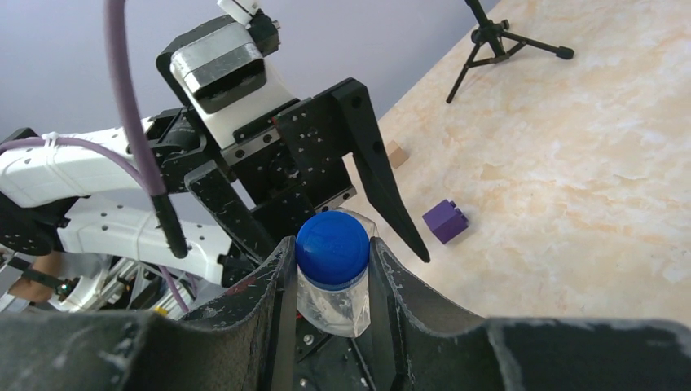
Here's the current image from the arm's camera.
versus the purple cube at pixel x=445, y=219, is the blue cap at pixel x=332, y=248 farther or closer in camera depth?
closer

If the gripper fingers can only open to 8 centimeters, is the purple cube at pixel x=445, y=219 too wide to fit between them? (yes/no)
No

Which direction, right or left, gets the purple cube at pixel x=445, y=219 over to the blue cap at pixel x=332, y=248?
left

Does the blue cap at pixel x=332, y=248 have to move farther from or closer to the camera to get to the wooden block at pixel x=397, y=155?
farther

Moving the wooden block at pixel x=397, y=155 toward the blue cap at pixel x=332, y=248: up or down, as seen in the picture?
down

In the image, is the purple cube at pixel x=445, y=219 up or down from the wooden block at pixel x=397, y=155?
down

